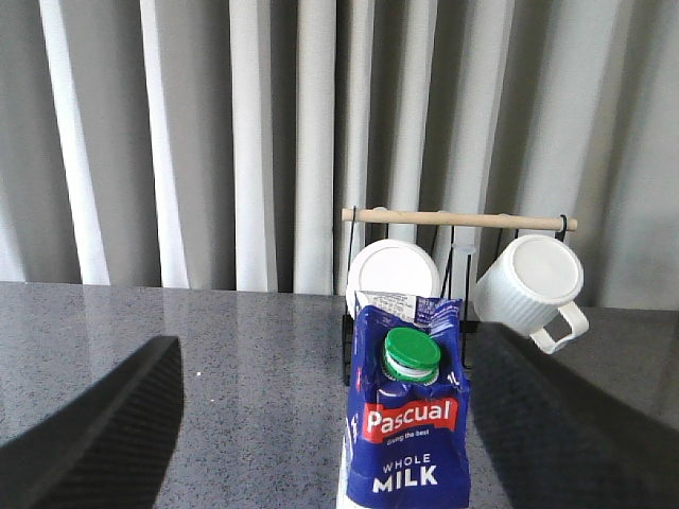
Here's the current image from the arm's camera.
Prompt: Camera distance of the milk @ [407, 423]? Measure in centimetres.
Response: 26.9 cm

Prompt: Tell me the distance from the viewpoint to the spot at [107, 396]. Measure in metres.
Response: 0.082 m

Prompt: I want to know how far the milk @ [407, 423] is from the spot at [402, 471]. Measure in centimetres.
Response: 2.7 cm

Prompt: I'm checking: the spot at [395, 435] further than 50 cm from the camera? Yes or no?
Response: no

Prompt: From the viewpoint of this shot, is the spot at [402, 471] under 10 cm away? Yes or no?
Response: no

